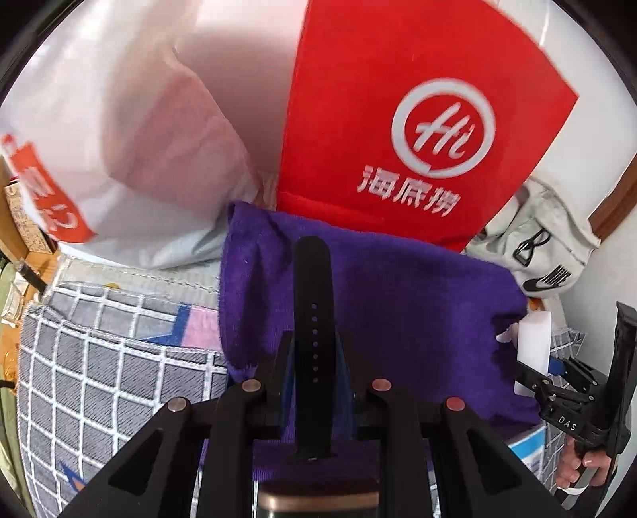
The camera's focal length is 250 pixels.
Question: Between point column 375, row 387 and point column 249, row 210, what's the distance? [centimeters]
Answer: Around 15.8 cm, point to point.

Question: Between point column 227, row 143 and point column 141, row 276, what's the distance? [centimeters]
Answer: Around 14.5 cm, point to point.

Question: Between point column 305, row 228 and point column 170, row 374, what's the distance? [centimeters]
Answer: Around 17.3 cm, point to point.

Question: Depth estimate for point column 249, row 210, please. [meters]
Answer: I'd say 0.183 m.

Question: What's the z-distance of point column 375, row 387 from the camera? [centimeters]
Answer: About 7.4 cm.

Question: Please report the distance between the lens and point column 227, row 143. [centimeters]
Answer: Approximately 15.4 cm.

